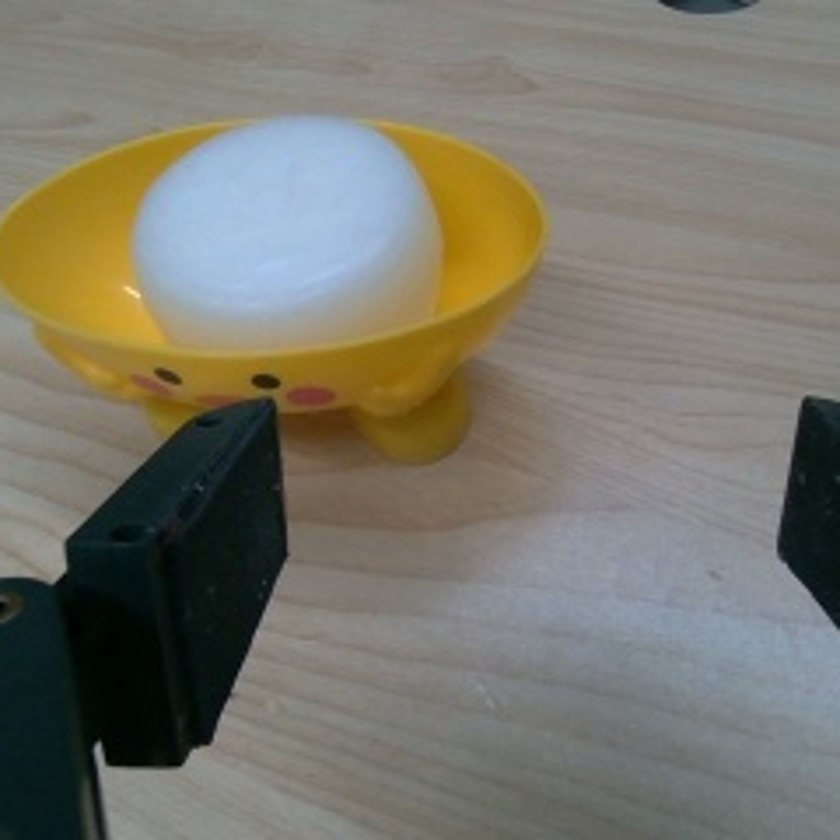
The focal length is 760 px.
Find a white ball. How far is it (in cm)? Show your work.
Position in the image: (285, 232)
Edge pixels: (134, 232), (439, 232)
Span in the image = 439 - 134 = 305 px
Physical span ≈ 6.4 cm
Distance from the camera = focal length * physical span / span in the image = 760 * 6.4 / 305 = 15.9 cm
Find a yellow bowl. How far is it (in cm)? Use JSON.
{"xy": [386, 376], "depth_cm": 15.3}
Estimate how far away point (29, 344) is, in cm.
23.0
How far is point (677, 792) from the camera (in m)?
0.147
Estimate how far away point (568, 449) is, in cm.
19.2
